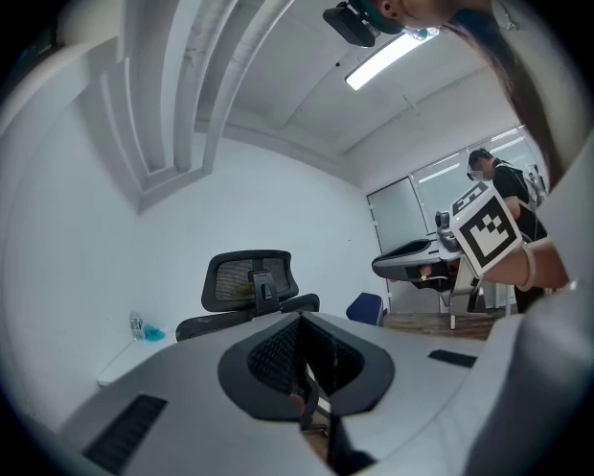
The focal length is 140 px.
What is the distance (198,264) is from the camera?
866 mm

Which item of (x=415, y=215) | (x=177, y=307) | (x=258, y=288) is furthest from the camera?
(x=415, y=215)

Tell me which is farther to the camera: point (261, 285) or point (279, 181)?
point (279, 181)

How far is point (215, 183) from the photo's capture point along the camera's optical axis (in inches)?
42.19

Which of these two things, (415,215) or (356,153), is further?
(356,153)

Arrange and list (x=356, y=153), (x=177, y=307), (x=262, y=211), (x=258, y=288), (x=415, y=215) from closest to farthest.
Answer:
(x=258, y=288)
(x=177, y=307)
(x=262, y=211)
(x=415, y=215)
(x=356, y=153)

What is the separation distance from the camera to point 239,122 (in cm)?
148.4

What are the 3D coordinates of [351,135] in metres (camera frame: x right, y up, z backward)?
(0.994, 1.872, -2.240)

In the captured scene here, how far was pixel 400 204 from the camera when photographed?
214.3cm

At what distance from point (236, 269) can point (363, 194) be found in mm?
2840

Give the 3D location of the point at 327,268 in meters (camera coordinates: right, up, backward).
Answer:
(0.333, -0.333, -1.556)

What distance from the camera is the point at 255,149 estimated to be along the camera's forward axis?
4.649 feet

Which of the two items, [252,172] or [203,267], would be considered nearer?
[203,267]

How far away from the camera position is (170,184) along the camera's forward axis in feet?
2.803

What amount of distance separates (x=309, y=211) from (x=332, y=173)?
1.087m

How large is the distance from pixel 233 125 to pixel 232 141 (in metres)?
0.398

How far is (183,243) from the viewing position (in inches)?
33.05

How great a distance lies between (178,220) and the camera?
2.791 ft

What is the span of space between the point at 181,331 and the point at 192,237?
0.781 m

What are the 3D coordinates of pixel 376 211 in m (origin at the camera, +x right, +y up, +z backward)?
(1.488, 0.497, -2.508)

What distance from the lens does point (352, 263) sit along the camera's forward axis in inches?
72.78

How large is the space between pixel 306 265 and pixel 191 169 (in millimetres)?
1347

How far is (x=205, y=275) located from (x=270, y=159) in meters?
1.348
